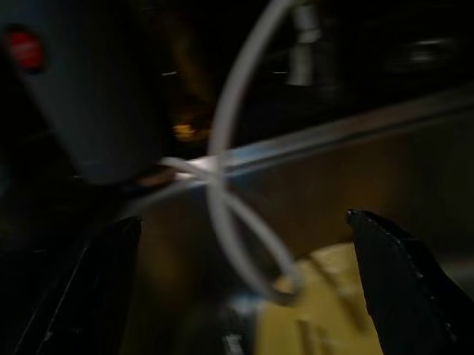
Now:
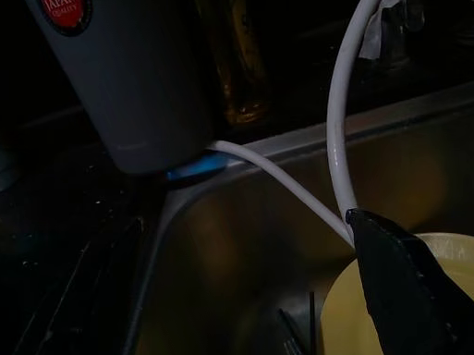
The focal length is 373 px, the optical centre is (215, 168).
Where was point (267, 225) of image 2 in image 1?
[211, 231]
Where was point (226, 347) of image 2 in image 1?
[173, 337]
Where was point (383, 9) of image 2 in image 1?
[305, 43]
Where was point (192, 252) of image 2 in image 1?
[139, 253]
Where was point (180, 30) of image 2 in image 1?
[128, 66]
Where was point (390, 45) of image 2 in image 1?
[318, 74]
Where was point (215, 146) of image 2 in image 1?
[163, 161]
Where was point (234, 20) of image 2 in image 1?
[177, 55]
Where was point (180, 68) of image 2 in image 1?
[128, 98]
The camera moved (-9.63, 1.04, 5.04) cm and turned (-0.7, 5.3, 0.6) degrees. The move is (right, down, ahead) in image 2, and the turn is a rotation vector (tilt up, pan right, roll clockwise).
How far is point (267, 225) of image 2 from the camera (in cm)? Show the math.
In image 1: (211, 231)
Lens distortion: small
With the camera's turn undone = (211, 231) rotated by (0.7, -5.3, -0.6) degrees = (177, 227)
Shift in x = 177 − 267 = -90 px
Pixels from centre = 177 − 215 = -38 px
Depth = (focal length × move right − pixels from centre × move ahead) ÷ shift = (373 × (-9.63) − (-38) × 5.04) ÷ (-90) = (-3591.99 − (-191.52)) ÷ (-90) = -3400.47 ÷ (-90) = 37.8 cm
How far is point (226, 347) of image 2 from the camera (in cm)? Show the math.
In image 1: (173, 337)
Lens distortion: small
With the camera's turn undone = (173, 337) rotated by (0.7, -5.3, -0.6) degrees = (140, 335)
Shift in x = 140 − 226 = -86 px
Pixels from centre = 140 − 215 = -75 px
Depth = (focal length × move right − pixels from centre × move ahead) ÷ shift = (373 × (-9.63) − (-75) × 5.04) ÷ (-86) = (-3591.99 − (-378)) ÷ (-86) = -3213.99 ÷ (-86) = 37.4 cm
